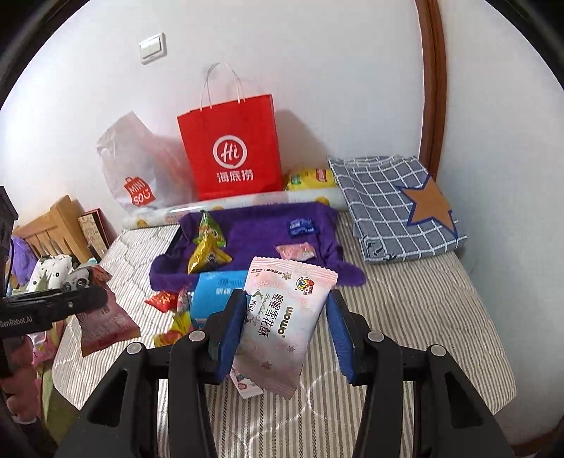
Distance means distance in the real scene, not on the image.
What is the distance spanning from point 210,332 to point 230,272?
0.790 feet

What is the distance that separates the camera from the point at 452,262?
0.356 metres

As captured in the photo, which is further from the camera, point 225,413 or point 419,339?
point 419,339

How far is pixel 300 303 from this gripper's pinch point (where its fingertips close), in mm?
21

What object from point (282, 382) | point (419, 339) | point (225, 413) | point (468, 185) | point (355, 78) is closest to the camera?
point (282, 382)

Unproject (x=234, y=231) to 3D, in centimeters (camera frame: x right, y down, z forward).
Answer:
(-11.7, -1.8, 47.7)

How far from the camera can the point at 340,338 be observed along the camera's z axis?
3.33 inches

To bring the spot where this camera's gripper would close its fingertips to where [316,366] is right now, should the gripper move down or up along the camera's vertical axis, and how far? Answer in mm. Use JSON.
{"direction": "down", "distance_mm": 131}

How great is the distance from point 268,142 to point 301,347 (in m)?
0.446

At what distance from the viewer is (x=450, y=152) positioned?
17.89 inches

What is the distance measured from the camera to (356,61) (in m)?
0.408

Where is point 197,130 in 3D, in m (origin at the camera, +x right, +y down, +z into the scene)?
(-0.205, -0.255, 0.427)

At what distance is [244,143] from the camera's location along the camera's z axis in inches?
17.90

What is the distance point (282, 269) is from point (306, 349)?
0.047 meters

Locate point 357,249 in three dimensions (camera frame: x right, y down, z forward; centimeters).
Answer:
(13.9, 1.9, 41.3)

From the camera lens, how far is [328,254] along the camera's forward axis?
361mm

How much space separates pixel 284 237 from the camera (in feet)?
1.464

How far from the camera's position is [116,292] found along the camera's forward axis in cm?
36.1

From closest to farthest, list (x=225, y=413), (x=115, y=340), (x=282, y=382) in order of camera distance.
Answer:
(x=282, y=382) < (x=115, y=340) < (x=225, y=413)

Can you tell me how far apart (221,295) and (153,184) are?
0.388 meters

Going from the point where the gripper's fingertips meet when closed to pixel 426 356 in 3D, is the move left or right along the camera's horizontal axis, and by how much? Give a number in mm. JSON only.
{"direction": "right", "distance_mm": 52}

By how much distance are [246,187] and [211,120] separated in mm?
191

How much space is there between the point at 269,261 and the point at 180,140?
0.600 m

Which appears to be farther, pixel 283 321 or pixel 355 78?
pixel 355 78

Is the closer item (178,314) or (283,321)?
(283,321)

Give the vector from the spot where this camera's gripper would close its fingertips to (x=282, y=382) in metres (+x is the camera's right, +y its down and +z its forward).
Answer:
(-0.003, 0.037, -0.035)

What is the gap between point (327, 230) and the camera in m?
0.407
